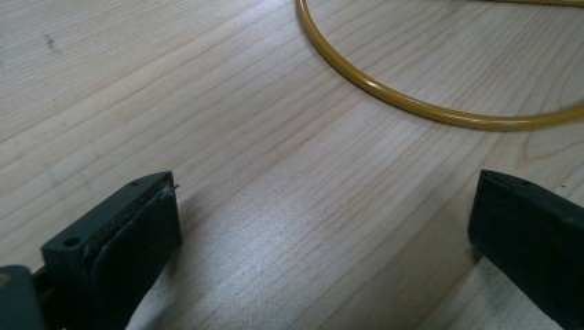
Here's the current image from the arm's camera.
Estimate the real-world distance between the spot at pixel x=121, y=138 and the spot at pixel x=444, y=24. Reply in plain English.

Estimated: 17 cm.

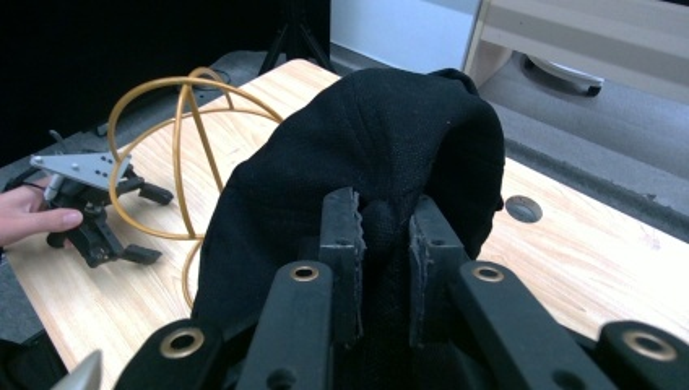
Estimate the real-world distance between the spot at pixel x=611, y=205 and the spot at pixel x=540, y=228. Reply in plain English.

Estimated: 108 cm.

